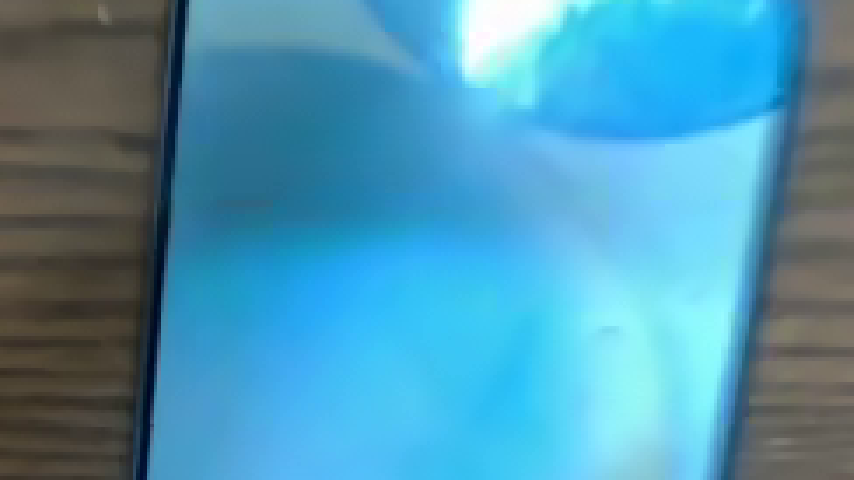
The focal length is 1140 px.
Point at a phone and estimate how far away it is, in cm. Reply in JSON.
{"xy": [477, 99], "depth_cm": 13.5}
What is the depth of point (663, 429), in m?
0.143
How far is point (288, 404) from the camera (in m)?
0.143
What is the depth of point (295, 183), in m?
0.138
